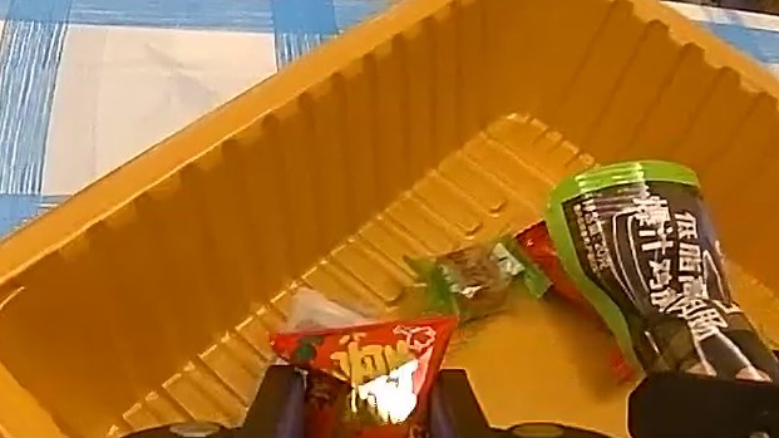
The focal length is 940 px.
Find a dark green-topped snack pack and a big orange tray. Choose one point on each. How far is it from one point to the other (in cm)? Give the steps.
Dark green-topped snack pack: pixel (654, 265), depth: about 20.4 cm
Big orange tray: pixel (171, 234), depth: about 25.3 cm
Difference across the image: about 11.9 cm
Depth difference = 25.3 - 20.4 = 4.9 cm
Distance = sqrt(difference across the image^2 + depth difference^2) = sqrt(11.9^2 + 4.9^2) = 12.9 cm
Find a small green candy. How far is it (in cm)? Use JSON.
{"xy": [474, 274], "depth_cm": 29.9}
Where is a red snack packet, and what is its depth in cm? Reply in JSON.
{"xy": [368, 434], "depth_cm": 14.2}
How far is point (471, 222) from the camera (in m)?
0.34
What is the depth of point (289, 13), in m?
0.40
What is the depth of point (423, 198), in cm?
33.9
